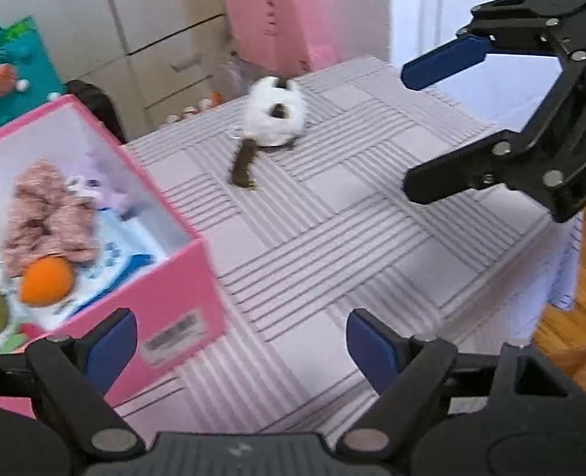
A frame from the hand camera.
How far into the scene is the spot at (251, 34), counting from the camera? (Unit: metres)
1.036 metres
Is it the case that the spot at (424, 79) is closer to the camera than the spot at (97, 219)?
Yes
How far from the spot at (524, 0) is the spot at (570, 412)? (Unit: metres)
0.229 metres
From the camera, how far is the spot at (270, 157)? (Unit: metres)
0.480 metres
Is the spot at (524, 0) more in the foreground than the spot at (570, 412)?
No
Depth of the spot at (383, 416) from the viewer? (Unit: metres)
0.072 metres
